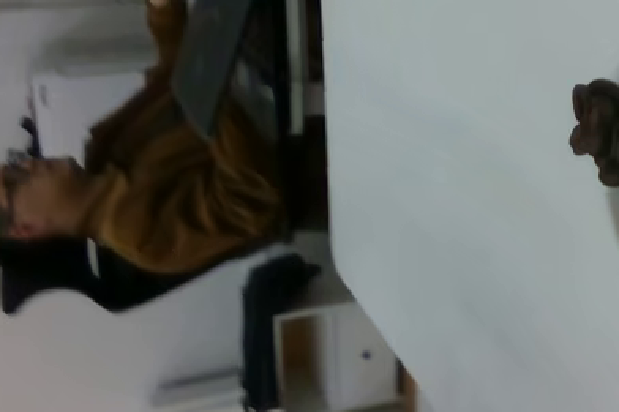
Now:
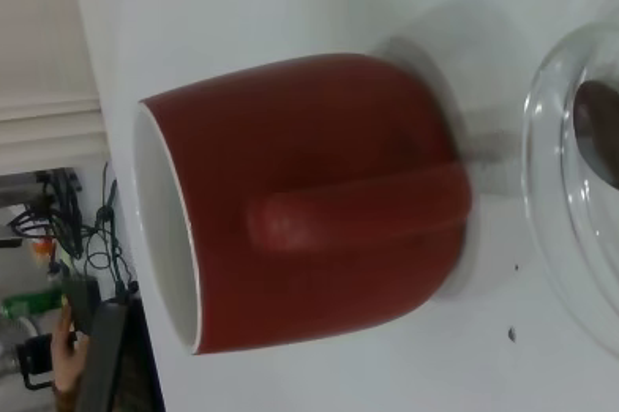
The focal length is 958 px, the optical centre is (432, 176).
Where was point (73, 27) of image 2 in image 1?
out of view
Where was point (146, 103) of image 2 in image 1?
out of view
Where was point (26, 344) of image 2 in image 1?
out of view
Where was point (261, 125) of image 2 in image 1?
out of view
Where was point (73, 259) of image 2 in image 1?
out of view
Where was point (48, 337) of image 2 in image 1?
out of view
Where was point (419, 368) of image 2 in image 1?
out of view
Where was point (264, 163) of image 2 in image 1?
out of view
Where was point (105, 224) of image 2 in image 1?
out of view
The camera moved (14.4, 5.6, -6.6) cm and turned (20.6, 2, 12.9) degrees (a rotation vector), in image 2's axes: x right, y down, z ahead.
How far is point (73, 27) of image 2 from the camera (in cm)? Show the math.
Match in image 1: out of view, so can't triangulate
Depth ≈ 88.7 cm
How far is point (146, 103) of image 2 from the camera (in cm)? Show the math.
Match in image 1: out of view, so can't triangulate
Depth ≈ 28.6 cm
